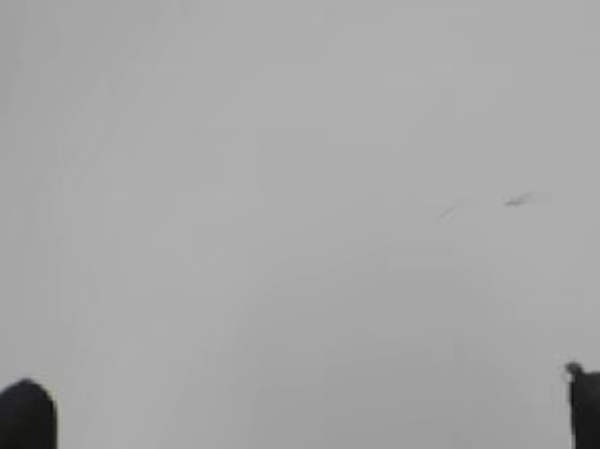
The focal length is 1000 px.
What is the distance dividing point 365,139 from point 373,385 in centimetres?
11.3

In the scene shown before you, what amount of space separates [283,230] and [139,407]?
90 millimetres

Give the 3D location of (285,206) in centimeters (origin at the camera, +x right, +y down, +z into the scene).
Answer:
(-0.6, -0.7, 39.7)

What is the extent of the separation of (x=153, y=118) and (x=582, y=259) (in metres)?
0.185

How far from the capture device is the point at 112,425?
0.345 m

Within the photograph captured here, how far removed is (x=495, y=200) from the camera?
1.305 feet

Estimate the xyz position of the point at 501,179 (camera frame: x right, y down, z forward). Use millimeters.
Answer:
(82, -18, 403)

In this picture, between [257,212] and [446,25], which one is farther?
[446,25]

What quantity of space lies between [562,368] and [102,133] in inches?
8.20

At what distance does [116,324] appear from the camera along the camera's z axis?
368 mm

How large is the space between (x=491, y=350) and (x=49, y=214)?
7.05 inches

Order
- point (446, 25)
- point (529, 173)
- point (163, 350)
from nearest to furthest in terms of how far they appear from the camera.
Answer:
point (163, 350), point (529, 173), point (446, 25)

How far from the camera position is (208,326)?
1.203 ft

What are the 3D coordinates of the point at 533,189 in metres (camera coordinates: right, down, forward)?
(0.094, -0.014, 0.400)

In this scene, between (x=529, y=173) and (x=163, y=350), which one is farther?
(x=529, y=173)

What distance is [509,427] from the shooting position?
34.2 centimetres

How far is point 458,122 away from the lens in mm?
420

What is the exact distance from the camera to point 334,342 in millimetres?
362

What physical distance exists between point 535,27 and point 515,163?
79 mm

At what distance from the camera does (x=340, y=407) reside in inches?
13.68

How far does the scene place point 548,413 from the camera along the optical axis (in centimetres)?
34.5

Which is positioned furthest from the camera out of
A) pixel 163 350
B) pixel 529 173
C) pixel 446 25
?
pixel 446 25
